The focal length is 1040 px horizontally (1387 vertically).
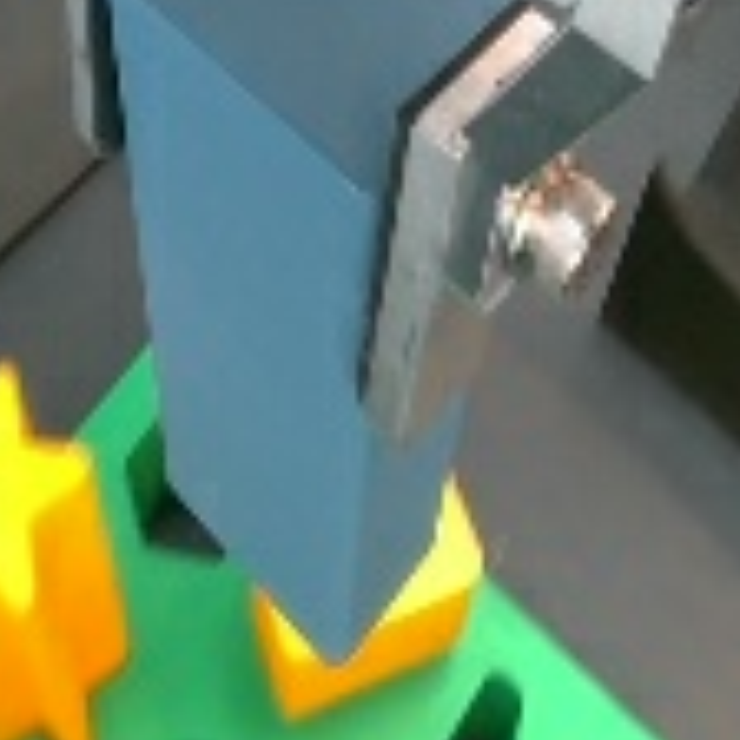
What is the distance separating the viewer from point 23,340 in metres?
0.449

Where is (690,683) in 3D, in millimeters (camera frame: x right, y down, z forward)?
(120, 90, 412)

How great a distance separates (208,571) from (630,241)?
20.5cm

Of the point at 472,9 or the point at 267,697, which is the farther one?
the point at 267,697

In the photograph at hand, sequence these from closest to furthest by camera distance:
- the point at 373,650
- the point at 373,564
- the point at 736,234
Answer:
the point at 373,564
the point at 373,650
the point at 736,234

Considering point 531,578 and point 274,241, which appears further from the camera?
point 531,578

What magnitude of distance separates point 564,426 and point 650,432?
0.116 feet

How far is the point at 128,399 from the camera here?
383 mm

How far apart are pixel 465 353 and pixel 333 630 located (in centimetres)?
7.4

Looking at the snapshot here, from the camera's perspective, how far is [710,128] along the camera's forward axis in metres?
0.531

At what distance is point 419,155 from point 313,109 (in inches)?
0.80

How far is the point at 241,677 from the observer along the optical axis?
342 millimetres

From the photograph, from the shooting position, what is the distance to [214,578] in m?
0.355

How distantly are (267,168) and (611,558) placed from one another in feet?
1.057

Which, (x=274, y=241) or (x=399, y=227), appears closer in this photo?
(x=399, y=227)

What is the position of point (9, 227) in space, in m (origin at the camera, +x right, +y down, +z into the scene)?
(-0.165, -0.049, 0.459)

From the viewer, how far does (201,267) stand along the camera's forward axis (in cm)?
16.4

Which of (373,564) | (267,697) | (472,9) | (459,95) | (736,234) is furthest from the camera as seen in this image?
(736,234)

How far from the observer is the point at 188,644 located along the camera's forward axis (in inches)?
13.57

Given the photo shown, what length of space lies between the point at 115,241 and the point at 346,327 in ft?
1.168

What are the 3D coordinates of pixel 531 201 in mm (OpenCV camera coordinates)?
(17, -14, 117)

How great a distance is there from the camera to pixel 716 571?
1.419 feet

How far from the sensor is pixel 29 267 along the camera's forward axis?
46.5 centimetres
